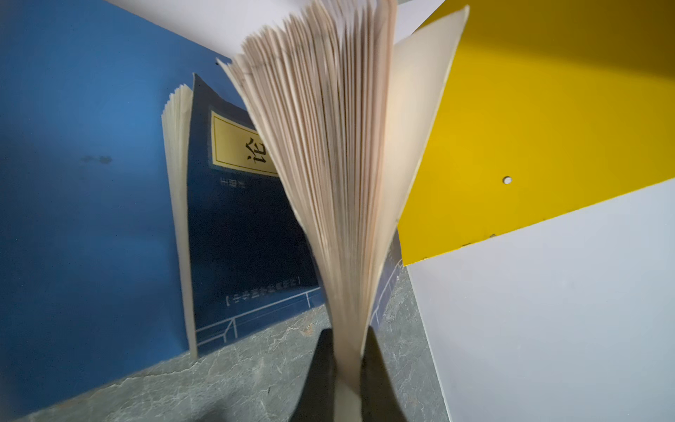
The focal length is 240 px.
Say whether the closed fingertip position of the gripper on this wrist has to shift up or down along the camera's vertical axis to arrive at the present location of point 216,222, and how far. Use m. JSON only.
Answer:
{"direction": "up", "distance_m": 0.044}

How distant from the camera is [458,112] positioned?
0.692 ft

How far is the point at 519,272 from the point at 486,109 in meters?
0.406

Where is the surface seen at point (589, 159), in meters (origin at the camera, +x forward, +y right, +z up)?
(0.156, 0.164, 0.030)

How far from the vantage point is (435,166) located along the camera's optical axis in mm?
225

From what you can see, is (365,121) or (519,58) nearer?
(365,121)

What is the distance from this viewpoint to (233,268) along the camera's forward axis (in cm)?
12.6

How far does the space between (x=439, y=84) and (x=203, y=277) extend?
124 mm

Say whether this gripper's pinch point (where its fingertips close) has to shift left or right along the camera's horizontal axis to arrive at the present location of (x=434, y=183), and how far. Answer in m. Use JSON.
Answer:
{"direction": "right", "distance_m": 0.089}

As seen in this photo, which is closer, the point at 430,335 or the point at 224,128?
the point at 224,128

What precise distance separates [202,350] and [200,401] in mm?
167

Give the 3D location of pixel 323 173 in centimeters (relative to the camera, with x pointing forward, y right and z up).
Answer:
(7.5, -0.6, 1.0)

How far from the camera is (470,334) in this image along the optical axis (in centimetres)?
48.5

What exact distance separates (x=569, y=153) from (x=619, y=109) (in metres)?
0.032

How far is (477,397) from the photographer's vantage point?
1.506ft

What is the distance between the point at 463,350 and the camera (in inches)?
19.11

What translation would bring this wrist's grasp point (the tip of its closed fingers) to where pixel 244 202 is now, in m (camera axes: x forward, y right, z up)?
(0.049, -0.058, 0.054)

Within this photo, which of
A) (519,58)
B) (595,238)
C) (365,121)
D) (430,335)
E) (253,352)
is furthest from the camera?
(430,335)

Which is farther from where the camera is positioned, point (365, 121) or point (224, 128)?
point (224, 128)

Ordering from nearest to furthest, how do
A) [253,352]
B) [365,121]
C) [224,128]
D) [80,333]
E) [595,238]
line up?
[365,121] < [80,333] < [224,128] < [253,352] < [595,238]

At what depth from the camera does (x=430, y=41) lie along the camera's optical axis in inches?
2.76

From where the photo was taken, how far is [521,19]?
0.180m

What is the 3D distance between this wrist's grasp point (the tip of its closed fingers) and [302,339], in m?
0.247

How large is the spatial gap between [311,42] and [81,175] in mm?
121

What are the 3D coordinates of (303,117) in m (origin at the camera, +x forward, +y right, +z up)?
(0.075, -0.012, 0.027)

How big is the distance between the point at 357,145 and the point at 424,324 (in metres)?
0.556

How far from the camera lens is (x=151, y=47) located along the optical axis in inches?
6.14
